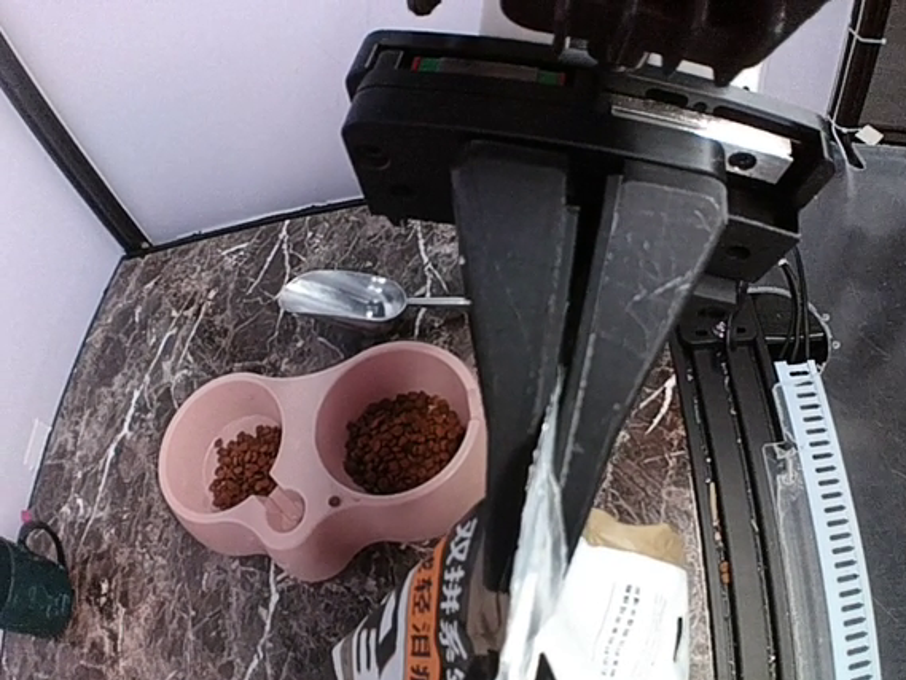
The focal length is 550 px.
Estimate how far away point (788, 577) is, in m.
0.335
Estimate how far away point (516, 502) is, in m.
0.091
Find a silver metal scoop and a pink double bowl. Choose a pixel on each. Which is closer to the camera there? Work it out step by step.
Silver metal scoop: at (359, 301), depth ≈ 47.3 cm
Pink double bowl: at (316, 521), depth ≈ 36.1 cm
Comparison: 36.1 < 47.3
Closer: pink double bowl
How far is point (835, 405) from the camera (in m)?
0.394
